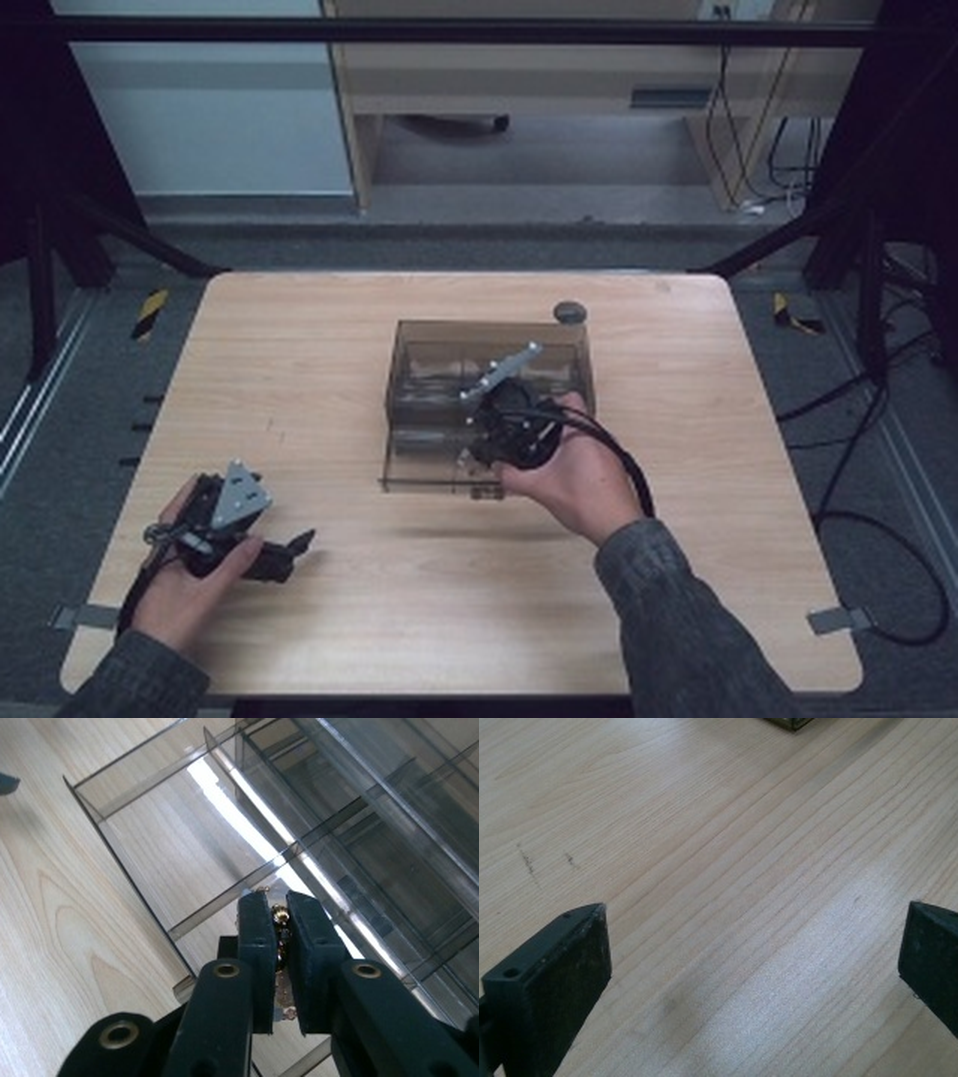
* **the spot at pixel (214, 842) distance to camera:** 22.9 cm.
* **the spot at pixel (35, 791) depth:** 24.3 cm.
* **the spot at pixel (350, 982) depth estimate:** 6.6 cm.
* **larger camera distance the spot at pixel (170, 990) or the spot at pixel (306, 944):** The spot at pixel (170, 990).
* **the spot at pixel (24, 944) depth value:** 21.0 cm.
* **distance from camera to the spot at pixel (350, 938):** 20.2 cm.
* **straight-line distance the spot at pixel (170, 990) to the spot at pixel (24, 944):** 9.9 cm.
